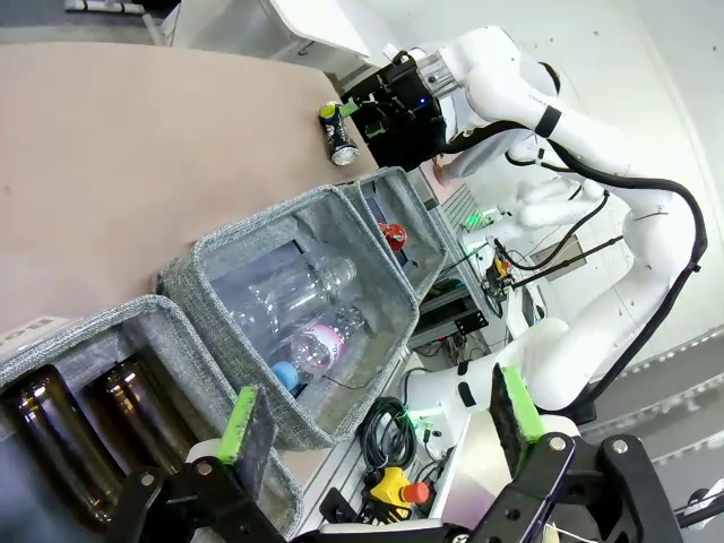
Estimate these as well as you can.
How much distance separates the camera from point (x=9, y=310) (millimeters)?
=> 236 millimeters from the camera.
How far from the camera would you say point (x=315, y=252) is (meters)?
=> 0.586 meters or so.
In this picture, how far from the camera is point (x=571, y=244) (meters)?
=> It's about 2.252 meters away.
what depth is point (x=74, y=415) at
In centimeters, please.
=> About 21.7 centimeters.
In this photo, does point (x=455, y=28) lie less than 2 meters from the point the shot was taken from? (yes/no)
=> No.
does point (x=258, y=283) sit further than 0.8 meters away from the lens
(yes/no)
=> No.
